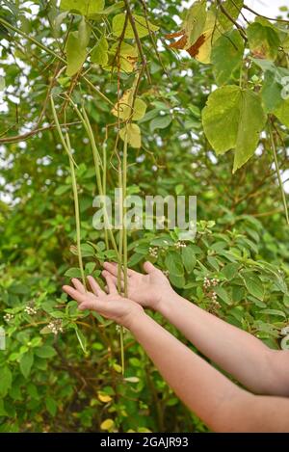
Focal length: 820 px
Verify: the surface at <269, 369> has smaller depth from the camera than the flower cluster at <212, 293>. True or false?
True.
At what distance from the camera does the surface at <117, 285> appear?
About 1.42 m.
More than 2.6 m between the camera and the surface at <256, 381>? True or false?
False.
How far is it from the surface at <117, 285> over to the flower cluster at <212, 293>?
About 0.31 m.
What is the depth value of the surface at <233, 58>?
About 1.27 m.
